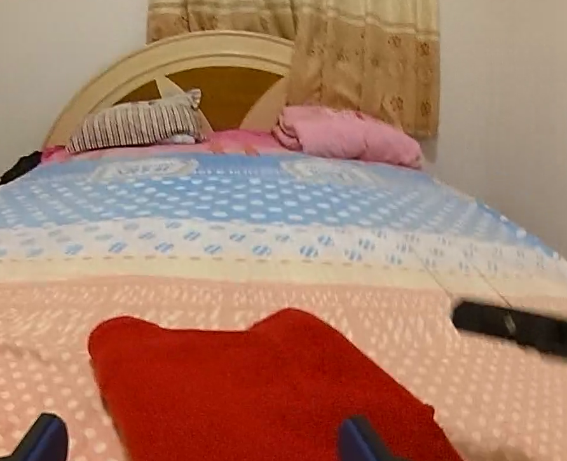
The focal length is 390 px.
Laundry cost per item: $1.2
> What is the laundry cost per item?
The laundry cost is $1.2 per item.
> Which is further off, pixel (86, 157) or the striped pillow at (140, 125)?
the striped pillow at (140, 125)
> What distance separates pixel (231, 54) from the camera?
roughly 1.76 m
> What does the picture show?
It shows a close view across a bed, with a red fabric item in front and pillows by the headboard.
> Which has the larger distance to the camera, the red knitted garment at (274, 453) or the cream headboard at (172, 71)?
the cream headboard
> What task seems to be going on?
The gripper seems to be handling or folding a piece of cloth on a bed.
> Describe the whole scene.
A bed with a patterned blue, white and peach cover fills most of the view, with a red cloth item lying at the front. A striped pillow and a pink bundle sit near the curved headboard. Patterned tan curtains hang behind it against pale walls.
